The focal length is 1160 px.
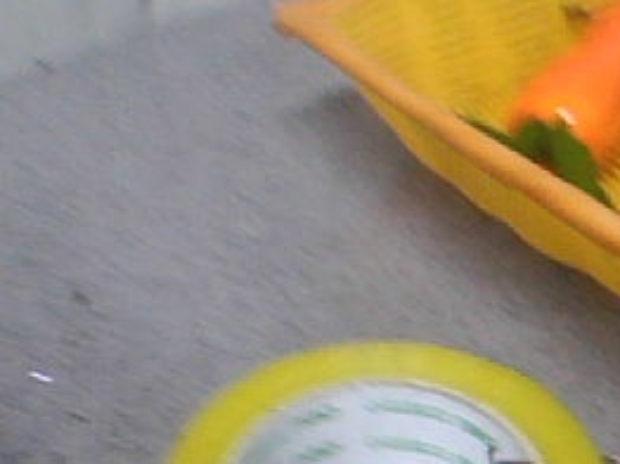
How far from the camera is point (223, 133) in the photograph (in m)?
0.518

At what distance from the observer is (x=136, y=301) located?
1.403 ft

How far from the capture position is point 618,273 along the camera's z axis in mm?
355

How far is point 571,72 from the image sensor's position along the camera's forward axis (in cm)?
45.0

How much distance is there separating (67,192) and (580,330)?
219 mm

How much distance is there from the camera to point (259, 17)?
60.8cm

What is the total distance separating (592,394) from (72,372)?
0.174 metres

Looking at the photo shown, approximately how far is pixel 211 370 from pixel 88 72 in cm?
22.9

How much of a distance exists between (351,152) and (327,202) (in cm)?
3.8

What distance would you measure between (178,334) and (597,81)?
0.182 metres

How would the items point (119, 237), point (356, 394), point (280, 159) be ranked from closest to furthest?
point (356, 394) < point (119, 237) < point (280, 159)

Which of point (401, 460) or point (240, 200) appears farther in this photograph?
point (240, 200)

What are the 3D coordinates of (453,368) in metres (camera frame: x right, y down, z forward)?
(0.039, 0.037, 0.320)

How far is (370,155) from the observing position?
495 millimetres

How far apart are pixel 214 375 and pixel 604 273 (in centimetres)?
13.2

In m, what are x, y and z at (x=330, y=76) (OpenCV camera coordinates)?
(0.009, -0.073, 0.552)

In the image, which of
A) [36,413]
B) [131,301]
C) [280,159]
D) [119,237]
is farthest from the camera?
[280,159]

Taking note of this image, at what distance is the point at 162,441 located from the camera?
37.1cm

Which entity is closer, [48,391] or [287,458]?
[287,458]

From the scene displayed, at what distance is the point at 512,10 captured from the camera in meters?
0.502

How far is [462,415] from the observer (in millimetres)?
313

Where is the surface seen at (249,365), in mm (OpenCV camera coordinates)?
(-21, 46, 396)

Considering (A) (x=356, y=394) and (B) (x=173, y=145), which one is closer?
(A) (x=356, y=394)
